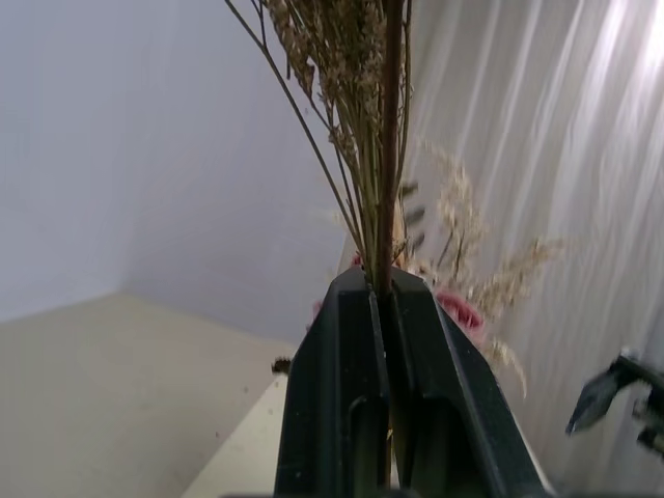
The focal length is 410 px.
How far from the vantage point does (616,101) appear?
120.1 cm

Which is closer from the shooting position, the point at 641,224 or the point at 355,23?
the point at 355,23

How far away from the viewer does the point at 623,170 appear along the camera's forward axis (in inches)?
47.41

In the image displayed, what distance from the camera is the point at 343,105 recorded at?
81 millimetres

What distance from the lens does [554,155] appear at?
4.092 feet

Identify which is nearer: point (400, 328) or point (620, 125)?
point (400, 328)

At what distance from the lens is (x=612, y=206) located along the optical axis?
3.982 feet

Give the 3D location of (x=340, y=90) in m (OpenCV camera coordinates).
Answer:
(0.002, -0.032, 0.081)

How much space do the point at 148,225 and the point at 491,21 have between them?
119.2 centimetres

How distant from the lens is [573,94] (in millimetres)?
1228

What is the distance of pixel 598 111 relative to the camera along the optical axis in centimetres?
121.4

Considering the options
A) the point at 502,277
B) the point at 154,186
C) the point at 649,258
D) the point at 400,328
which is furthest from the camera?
the point at 649,258

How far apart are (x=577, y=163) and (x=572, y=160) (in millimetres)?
18

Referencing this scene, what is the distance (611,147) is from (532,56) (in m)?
0.367

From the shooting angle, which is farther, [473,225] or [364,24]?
[473,225]

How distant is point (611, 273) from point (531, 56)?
709 mm

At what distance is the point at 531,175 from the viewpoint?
1.264 metres

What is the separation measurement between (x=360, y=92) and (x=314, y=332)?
0.151 feet

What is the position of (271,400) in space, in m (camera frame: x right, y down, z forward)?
(-0.082, 0.202, 0.552)

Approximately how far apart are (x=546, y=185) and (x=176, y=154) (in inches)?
41.92

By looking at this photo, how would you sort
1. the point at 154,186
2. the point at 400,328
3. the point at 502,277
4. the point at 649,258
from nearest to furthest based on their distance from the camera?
the point at 400,328 < the point at 502,277 < the point at 154,186 < the point at 649,258

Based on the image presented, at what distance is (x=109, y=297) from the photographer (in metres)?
0.791

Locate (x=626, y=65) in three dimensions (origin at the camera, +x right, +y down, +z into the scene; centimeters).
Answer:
(86.8, -55.2, 119.1)
